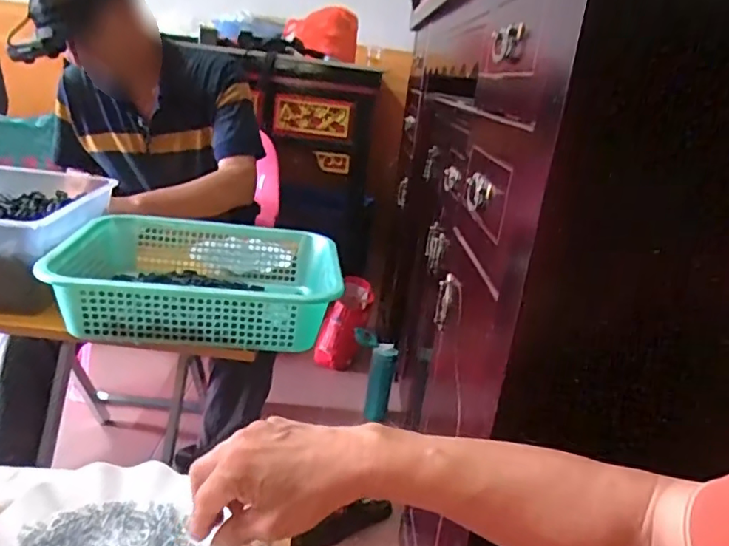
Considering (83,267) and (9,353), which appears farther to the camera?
(9,353)

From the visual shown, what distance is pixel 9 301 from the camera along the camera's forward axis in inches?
30.20

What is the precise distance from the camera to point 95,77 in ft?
3.864

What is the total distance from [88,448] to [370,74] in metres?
1.281

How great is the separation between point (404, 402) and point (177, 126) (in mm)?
932

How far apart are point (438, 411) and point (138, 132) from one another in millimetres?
1050

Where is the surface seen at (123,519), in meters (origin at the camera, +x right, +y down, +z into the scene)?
(-0.195, 0.200, 0.452)

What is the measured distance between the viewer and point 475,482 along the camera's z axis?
391 millimetres

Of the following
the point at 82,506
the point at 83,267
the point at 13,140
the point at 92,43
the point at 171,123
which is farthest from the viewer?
the point at 13,140

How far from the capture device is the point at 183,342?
74.6cm

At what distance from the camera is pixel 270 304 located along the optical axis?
720 millimetres

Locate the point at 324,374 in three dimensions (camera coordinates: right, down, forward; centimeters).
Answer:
(-12.6, 31.7, 173.9)

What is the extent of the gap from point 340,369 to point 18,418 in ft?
3.026

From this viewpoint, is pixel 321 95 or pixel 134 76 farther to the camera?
pixel 321 95

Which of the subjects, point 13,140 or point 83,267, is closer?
point 83,267

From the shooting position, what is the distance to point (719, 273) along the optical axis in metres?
0.551

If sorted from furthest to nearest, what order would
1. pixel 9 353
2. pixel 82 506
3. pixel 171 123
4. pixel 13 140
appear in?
1. pixel 13 140
2. pixel 171 123
3. pixel 9 353
4. pixel 82 506

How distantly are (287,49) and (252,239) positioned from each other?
0.884 meters

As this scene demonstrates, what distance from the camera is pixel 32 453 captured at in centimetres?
104.2

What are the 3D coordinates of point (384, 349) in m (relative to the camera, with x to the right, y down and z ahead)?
(0.054, 0.201, 1.469)

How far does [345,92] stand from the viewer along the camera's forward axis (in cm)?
170.1

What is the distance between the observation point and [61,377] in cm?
109.4

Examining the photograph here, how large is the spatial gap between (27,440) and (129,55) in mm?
797
